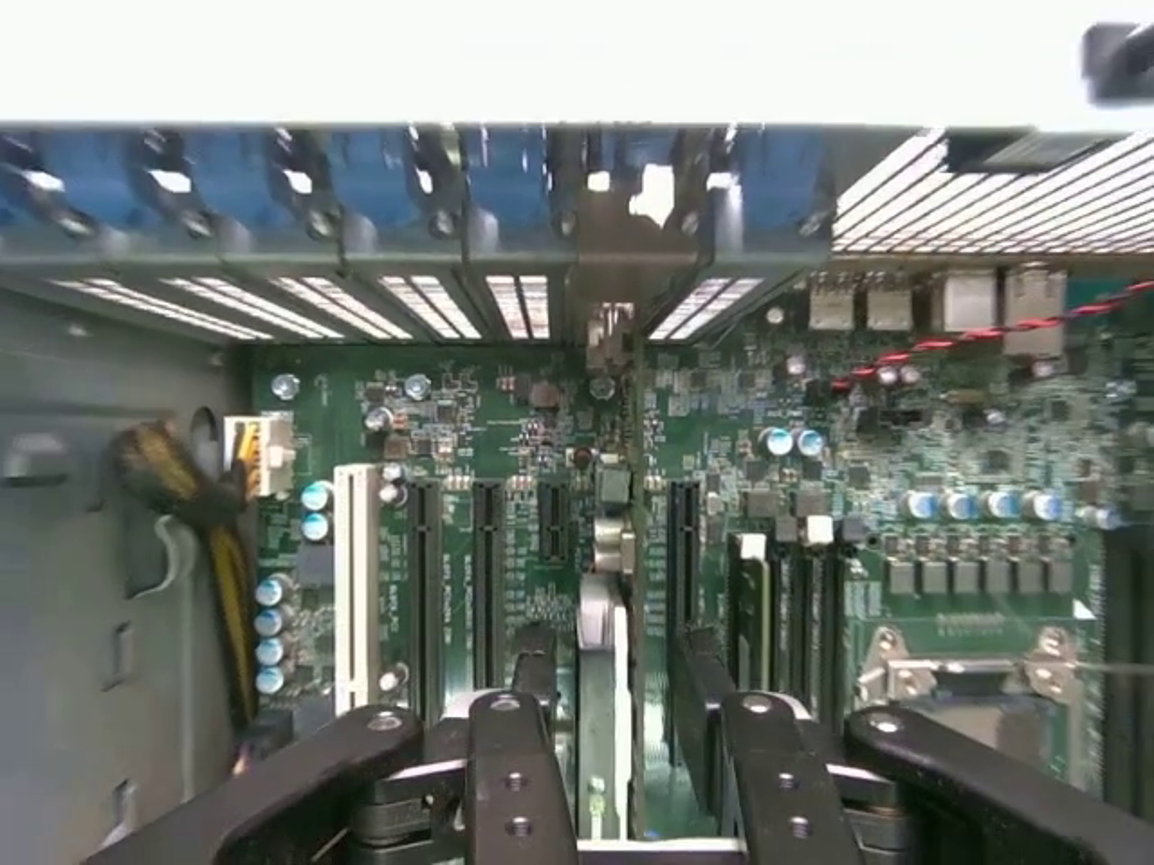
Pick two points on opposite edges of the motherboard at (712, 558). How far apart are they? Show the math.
True span ~ 27.3 cm
Opposite edges: (260, 572), (1100, 547)
Span in pixels = sqrt((1100 - 260)**2 + (572 - 547)**2) = 840 px
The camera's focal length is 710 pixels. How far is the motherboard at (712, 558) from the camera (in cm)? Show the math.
Depth = focal length * true span / span in pixels = 710 * 27.3 / 840 = 23.1 cm
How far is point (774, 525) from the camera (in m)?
0.214
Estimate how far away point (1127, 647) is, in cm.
23.1
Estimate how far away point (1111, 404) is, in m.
0.231
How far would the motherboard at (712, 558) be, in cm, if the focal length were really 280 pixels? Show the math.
Depth = focal length * true span / span in pixels = 280 * 27.3 / 840 = 9.1 cm
